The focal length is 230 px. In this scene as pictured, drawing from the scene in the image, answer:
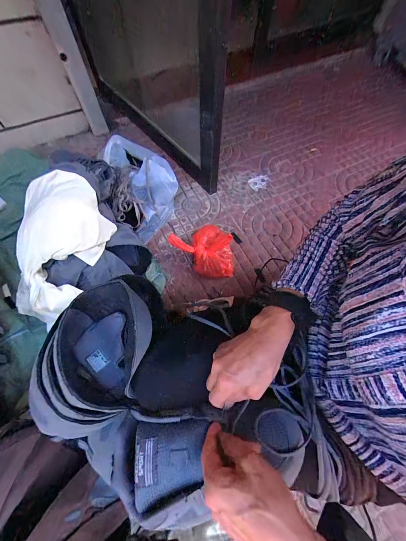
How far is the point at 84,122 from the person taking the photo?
43.36 inches

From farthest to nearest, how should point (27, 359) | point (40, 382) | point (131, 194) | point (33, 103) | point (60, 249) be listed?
point (33, 103), point (131, 194), point (27, 359), point (60, 249), point (40, 382)

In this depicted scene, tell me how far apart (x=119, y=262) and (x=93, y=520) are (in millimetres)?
586

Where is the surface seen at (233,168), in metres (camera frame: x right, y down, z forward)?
(0.145, -0.483, 1.107)

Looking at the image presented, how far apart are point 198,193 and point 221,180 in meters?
0.139

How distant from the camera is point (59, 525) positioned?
0.366 meters

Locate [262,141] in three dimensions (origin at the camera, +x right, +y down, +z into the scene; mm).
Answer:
(307, -671, 1210)

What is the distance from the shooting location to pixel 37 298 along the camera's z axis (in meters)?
0.709

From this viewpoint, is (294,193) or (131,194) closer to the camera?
(131,194)

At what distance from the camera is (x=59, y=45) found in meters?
0.847

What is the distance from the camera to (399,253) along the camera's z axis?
0.189 m

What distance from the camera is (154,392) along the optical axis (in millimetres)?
333

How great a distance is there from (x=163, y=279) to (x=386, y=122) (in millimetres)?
1475

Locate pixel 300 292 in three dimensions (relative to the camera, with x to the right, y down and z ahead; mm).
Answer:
(123, 28, 294)

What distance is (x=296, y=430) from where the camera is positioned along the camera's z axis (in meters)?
0.296

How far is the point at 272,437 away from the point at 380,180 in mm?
323

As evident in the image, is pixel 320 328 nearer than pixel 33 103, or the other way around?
pixel 320 328

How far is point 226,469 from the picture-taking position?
22.4 cm

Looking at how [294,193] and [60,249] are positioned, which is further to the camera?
[294,193]

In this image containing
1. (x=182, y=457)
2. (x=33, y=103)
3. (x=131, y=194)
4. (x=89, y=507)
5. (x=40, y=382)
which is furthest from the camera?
(x=33, y=103)

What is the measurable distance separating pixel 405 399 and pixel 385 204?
185mm

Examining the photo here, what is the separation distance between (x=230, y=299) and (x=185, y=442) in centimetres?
43.0

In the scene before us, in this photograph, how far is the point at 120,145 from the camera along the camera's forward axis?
98.0cm
